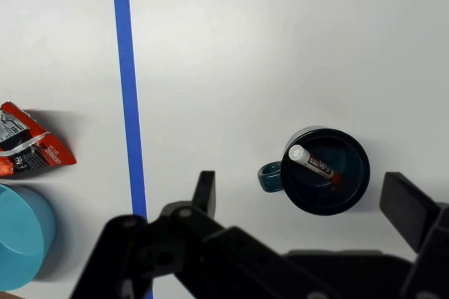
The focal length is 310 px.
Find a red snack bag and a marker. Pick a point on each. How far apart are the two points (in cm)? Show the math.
Red snack bag: at (11, 147), depth ≈ 44.0 cm
Marker: at (301, 156), depth ≈ 34.4 cm
Offset in the image plane ≈ 39.1 cm
Depth offset = 44.0 − 34.4 = 9.6 cm
Straight-line distance = √(offset in the image plane² + depth offset²) = √(39.1² + 9.6²) = 40.3 cm
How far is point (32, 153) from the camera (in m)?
0.454
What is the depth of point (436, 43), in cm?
40.7
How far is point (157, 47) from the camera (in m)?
0.456
